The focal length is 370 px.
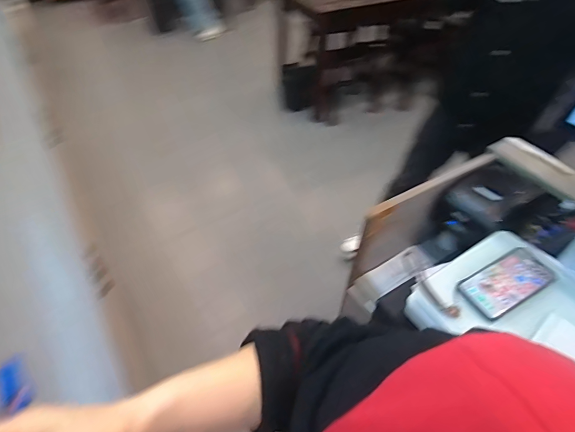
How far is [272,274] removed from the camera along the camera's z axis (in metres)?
2.365

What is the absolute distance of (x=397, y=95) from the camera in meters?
2.223

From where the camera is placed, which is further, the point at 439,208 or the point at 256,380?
the point at 439,208

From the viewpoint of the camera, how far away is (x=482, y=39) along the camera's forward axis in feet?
3.793

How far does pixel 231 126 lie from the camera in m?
2.458

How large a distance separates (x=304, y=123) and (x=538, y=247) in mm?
1822

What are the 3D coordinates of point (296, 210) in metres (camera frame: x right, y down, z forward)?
(0.064, -0.035, 2.545)

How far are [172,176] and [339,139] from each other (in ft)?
3.910

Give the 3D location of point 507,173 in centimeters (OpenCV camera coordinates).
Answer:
(45.4, -8.7, 76.7)

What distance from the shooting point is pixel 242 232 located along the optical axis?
2.418m

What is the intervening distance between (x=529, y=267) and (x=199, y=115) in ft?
7.362

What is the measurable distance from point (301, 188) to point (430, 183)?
166.7cm

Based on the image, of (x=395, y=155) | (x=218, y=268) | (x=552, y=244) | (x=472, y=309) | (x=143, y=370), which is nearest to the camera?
(x=472, y=309)

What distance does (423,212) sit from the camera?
81.5cm

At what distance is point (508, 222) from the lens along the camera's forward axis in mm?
722

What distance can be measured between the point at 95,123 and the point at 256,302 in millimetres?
1579

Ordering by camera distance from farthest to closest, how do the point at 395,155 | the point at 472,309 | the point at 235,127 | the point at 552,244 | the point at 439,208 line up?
the point at 235,127, the point at 395,155, the point at 439,208, the point at 552,244, the point at 472,309

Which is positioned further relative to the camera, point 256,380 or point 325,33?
point 325,33

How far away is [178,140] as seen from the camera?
256.0cm

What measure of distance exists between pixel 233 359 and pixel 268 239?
1996mm

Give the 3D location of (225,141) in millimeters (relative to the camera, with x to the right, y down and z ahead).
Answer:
(-419, -503, 2532)

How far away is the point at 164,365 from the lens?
56.46 inches

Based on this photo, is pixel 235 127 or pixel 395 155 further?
pixel 235 127
